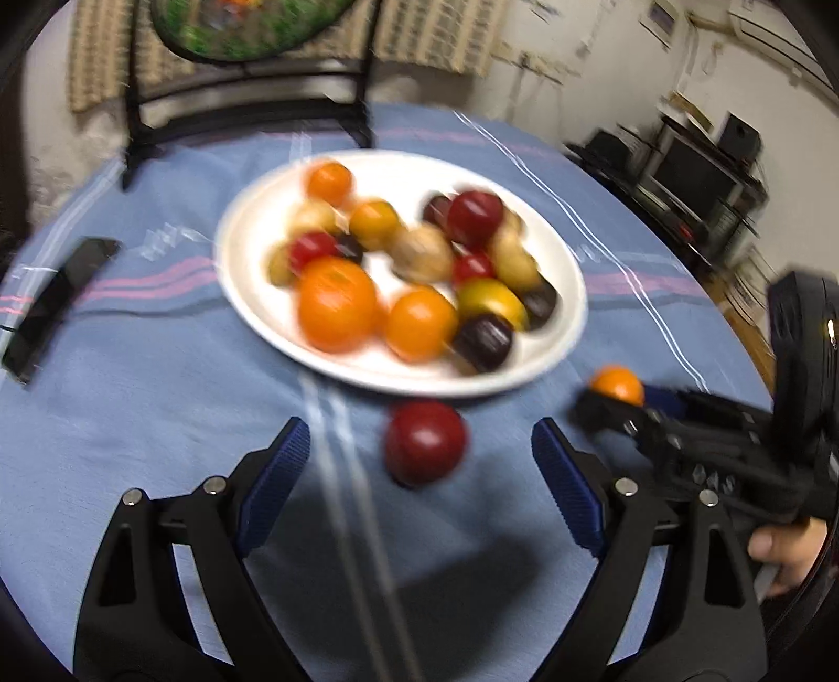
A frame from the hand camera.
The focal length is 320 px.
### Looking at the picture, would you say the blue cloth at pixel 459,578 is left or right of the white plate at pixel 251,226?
Right

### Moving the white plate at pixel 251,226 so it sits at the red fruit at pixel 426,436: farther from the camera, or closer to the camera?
Closer

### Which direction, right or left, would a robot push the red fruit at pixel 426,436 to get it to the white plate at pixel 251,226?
Left

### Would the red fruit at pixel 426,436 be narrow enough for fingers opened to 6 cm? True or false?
True

